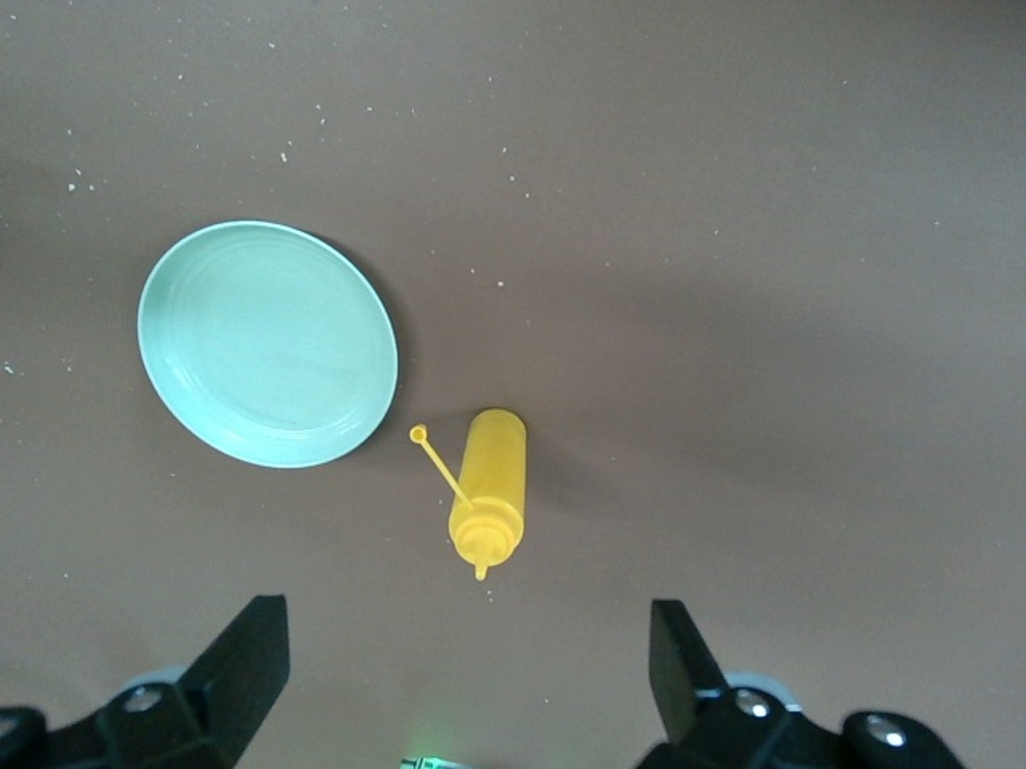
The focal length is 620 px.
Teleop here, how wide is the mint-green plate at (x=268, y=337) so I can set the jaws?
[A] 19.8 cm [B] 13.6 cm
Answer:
[A] 19.8 cm
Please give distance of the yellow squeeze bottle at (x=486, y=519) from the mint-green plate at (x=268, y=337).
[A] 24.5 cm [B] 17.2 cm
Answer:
[A] 24.5 cm
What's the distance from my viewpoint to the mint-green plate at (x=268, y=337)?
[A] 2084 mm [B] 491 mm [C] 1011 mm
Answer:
[B] 491 mm
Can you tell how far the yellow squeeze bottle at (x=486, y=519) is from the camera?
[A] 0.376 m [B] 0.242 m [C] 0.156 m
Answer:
[A] 0.376 m
